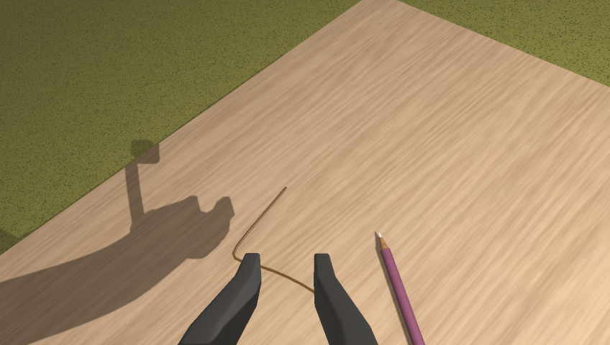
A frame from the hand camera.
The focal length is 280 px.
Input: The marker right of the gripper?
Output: Yes
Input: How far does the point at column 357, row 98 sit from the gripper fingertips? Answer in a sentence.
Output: The distance separating the point at column 357, row 98 from the fingertips is 38.6 cm.
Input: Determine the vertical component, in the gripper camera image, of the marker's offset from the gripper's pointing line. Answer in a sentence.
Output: In the eye-in-hand camera, the up/down gap between the gripper's aim and the marker is 13.0 cm down.
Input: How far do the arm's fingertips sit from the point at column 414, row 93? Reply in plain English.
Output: Distance from the fingertips to the point at column 414, row 93: 41.1 cm.
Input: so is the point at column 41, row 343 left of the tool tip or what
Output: Yes
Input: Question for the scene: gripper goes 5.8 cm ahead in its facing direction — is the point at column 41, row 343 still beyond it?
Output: Yes
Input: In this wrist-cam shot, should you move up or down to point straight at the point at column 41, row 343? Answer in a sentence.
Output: Per the wrist feed, pointing the jaws at the point at column 41, row 343 needs a move down.
